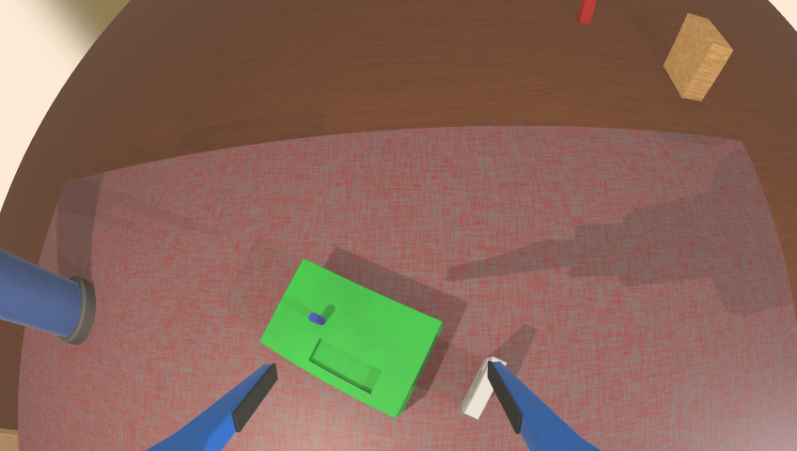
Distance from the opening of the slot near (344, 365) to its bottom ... 0.004 metres
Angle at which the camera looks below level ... 65 degrees
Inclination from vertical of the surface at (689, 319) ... 90 degrees
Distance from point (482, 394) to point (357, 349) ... 0.088 metres
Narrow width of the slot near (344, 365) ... 0.018 metres
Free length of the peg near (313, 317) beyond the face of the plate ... 0.016 metres
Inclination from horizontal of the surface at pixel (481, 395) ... 1 degree
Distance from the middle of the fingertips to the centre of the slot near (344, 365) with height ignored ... 0.043 metres
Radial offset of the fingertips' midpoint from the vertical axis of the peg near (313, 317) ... 0.071 metres
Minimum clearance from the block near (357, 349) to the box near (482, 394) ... 0.037 metres
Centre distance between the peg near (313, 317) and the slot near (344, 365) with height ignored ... 0.036 metres
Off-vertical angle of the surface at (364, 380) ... 90 degrees
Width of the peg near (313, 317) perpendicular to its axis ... 0.007 metres
